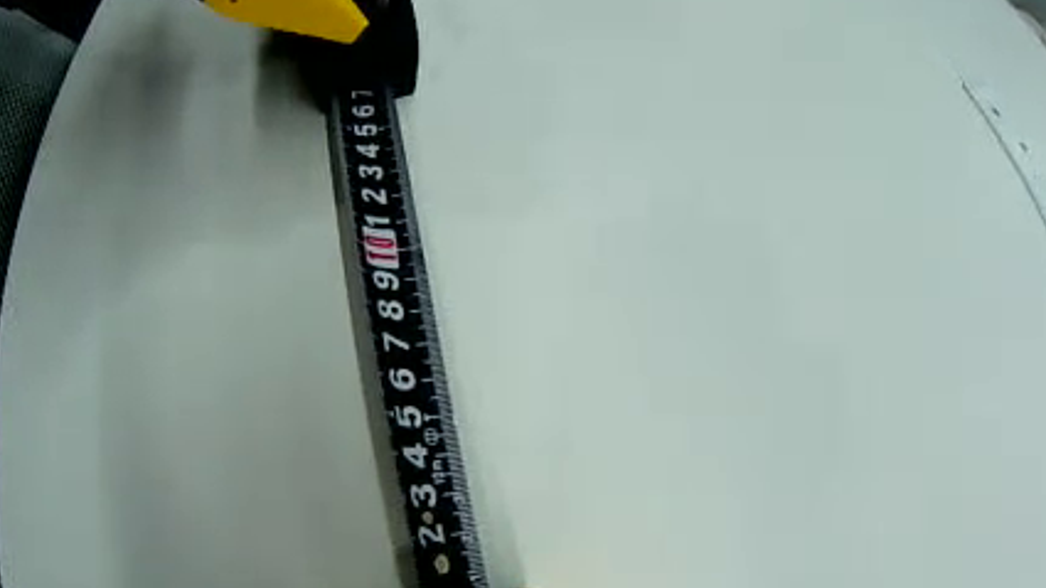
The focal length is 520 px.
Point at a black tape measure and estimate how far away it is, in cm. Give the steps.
Pixel: (414, 421)
Opposite edges: (373, 361), (438, 348)
Size in the image = sqrt((438 - 373)^2 + (361 - 348)^2) = 66 px
Physical size ≈ 1.8 cm
Distance from the camera = focal length * physical size / size in the image = 520 * 1.8 / 66 = 14.2 cm
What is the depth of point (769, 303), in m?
0.15
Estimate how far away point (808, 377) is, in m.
0.14
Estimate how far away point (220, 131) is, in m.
0.18
